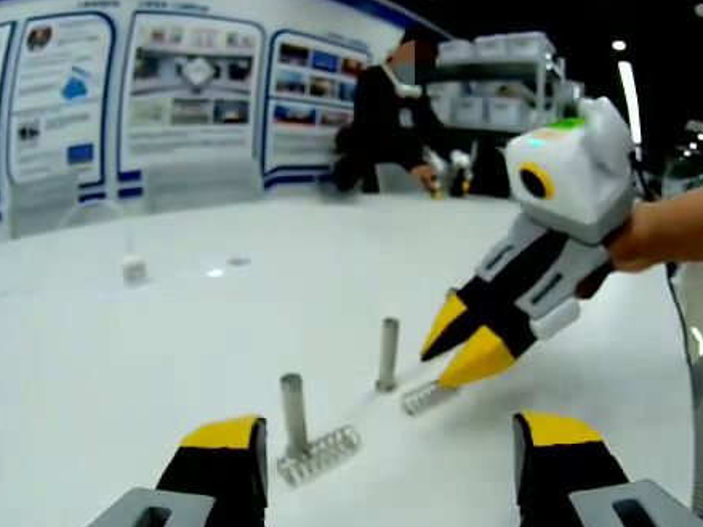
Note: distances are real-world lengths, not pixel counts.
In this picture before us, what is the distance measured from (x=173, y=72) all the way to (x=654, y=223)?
2333 millimetres

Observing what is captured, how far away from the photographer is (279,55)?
210.2cm

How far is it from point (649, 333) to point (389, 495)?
15.65 inches

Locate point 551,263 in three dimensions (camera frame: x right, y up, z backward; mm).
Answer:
(128, 0, -190)

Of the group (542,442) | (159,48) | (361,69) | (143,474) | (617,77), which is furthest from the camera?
(617,77)

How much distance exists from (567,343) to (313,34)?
271.6 cm

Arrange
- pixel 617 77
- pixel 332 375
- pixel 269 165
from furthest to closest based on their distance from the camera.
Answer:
pixel 617 77 → pixel 269 165 → pixel 332 375

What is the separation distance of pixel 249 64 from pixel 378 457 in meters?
2.45

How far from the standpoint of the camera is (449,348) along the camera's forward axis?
0.23 m

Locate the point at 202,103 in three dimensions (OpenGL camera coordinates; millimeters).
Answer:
(-988, 1024, -1879)

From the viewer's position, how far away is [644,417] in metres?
0.18

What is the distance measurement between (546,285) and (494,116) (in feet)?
9.05

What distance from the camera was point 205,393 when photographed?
23.0 centimetres

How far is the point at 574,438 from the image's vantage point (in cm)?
7.7

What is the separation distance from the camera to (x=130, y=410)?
194 millimetres

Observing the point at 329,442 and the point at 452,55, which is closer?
the point at 329,442

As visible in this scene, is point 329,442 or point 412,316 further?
point 412,316

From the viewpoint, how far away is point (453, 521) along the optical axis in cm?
13.5

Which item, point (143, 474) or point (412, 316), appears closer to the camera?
point (143, 474)

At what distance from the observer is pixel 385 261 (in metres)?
0.55

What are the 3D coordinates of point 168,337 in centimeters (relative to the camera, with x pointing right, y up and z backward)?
(-18.2, -7.2, -29.7)

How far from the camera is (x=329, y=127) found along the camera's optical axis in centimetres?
259.3

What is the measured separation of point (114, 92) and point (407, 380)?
7.231 ft
